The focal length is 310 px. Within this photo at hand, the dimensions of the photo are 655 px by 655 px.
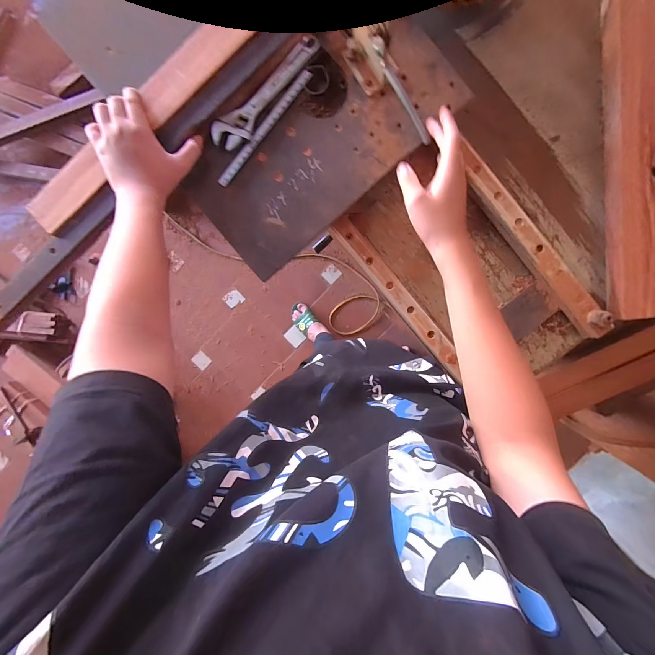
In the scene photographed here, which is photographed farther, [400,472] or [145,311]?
[145,311]

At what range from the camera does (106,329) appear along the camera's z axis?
24.5cm

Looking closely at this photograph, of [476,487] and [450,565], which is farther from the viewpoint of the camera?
[476,487]

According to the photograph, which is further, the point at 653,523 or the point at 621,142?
the point at 653,523

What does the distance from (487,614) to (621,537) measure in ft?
4.804

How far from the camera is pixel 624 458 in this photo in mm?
905

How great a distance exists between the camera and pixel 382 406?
0.329 metres

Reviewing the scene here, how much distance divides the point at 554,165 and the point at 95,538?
27.28 inches

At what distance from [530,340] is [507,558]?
1.329 ft

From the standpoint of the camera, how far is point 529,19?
0.472m

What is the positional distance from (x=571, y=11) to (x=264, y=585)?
0.802 metres

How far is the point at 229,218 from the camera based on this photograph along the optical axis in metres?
0.453

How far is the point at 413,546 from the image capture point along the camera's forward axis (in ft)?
0.621

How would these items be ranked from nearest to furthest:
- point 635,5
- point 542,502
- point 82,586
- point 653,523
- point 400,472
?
point 82,586 → point 400,472 → point 542,502 → point 635,5 → point 653,523

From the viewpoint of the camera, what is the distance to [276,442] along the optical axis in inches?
10.58

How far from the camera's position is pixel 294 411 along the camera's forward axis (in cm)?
29.7

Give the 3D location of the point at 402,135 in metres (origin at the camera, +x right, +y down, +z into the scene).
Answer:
(0.107, -0.274, 0.436)

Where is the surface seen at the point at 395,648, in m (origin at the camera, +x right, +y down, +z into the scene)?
(0.033, 0.157, 0.150)

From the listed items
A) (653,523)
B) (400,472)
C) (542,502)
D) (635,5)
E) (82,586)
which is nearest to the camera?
(82,586)

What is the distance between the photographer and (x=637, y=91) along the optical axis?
17.28 inches

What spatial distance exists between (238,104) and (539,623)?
60.3cm

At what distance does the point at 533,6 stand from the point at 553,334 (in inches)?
19.92

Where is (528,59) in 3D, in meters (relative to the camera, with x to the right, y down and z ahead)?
(0.312, -0.417, 0.476)
